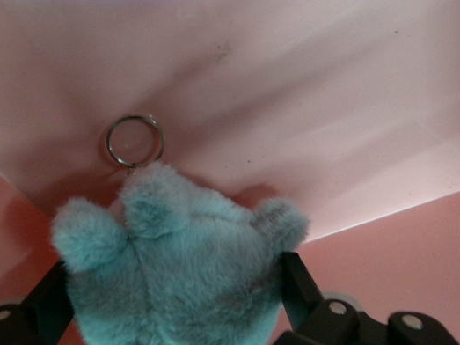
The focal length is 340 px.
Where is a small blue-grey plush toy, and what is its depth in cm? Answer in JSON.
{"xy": [185, 274], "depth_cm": 13.6}
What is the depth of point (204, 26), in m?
0.12
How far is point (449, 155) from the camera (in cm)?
17.1
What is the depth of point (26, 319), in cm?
10.2
